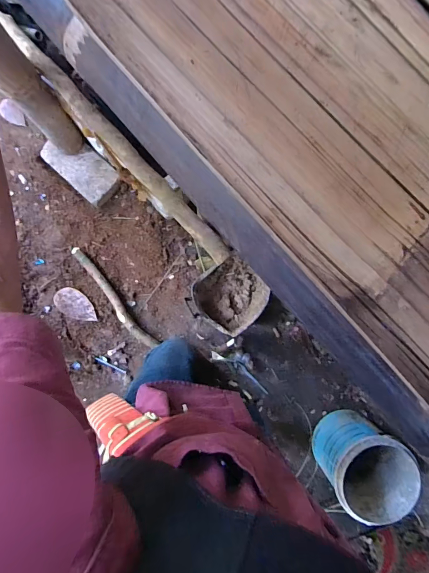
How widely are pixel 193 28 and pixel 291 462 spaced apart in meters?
0.983

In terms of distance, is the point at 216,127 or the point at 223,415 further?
the point at 223,415

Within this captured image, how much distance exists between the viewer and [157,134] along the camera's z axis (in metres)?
0.263

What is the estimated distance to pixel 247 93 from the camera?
11.51 inches

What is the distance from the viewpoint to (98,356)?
3.126 feet

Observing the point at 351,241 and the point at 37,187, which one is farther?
the point at 37,187

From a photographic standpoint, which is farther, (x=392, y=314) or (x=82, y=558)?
(x=392, y=314)

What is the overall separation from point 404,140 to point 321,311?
16.5 cm

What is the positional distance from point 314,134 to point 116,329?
30.58 inches

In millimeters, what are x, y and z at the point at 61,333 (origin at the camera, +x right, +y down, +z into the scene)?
(-401, 123, 929)

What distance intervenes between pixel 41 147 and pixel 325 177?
91.8 cm

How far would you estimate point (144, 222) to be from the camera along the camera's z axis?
96.5 cm

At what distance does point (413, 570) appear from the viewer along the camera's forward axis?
80.3cm

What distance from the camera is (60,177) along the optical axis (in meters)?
0.979

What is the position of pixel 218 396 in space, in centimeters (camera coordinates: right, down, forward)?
(0.8, 19.7, 64.1)

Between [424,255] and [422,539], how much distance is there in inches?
36.58

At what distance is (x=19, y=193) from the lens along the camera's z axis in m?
0.960

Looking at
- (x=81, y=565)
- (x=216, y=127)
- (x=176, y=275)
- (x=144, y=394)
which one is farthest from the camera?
(x=176, y=275)

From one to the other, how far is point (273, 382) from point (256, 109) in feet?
2.652

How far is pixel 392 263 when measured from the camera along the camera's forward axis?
29.8cm

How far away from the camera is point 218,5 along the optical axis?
11.58 inches

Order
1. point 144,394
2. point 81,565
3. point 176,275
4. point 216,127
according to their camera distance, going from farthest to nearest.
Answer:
point 176,275 > point 144,394 > point 216,127 > point 81,565

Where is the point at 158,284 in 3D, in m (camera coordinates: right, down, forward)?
(-0.153, -0.005, 0.965)
